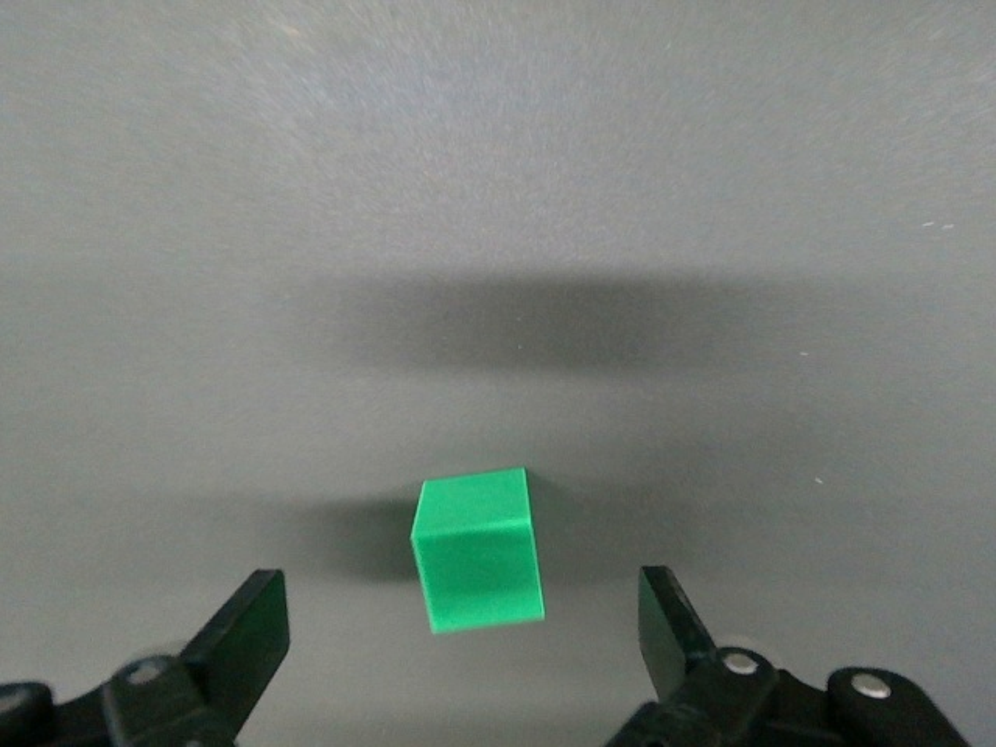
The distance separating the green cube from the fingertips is 2.0cm.
